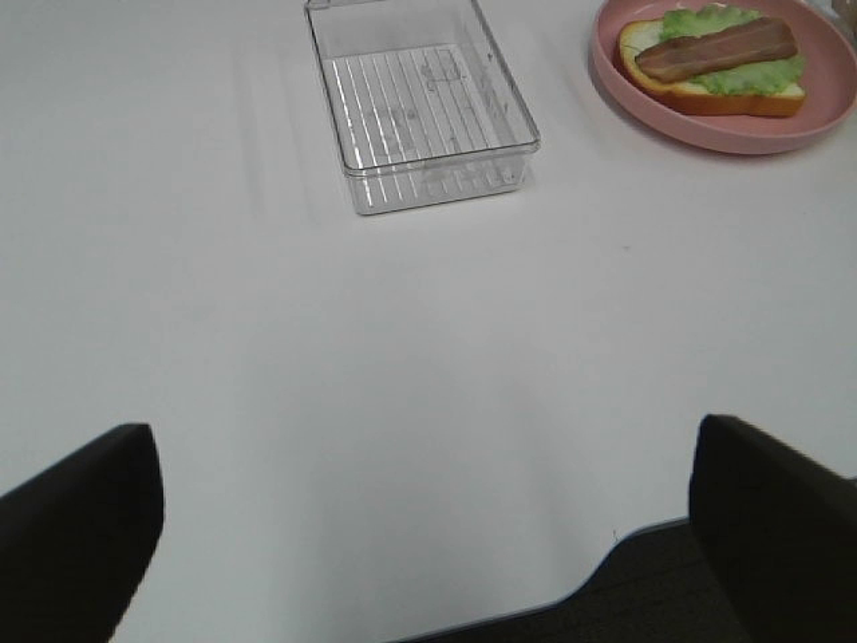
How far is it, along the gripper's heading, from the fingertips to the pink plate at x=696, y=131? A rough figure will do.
0.39 m.

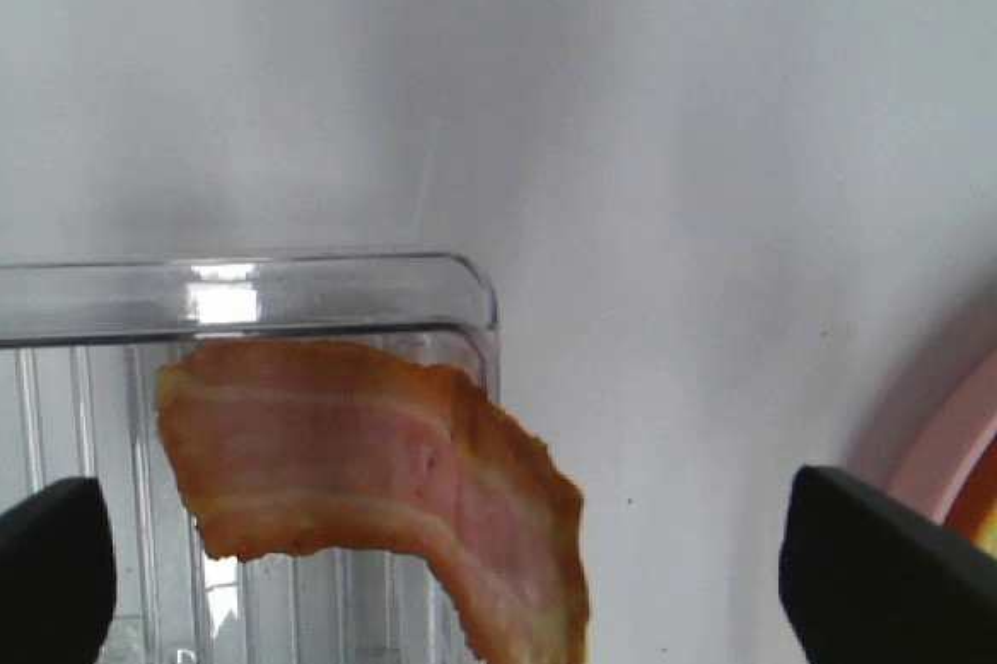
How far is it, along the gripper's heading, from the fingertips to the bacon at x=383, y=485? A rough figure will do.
0.06 m.

